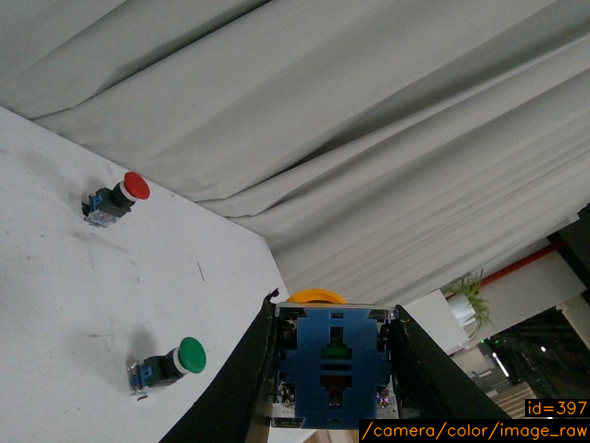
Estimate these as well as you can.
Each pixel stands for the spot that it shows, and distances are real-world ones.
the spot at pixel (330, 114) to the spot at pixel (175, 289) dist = 37.4cm
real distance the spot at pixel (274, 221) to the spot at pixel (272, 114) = 33.8cm
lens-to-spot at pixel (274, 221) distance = 87.0cm
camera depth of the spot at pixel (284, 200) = 83.2cm
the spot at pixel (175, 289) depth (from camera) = 53.5cm
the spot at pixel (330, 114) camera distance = 61.9cm
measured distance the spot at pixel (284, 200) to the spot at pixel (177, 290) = 36.4cm
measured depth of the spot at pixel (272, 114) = 57.4cm
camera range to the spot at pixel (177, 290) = 53.6cm
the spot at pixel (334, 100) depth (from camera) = 59.1cm
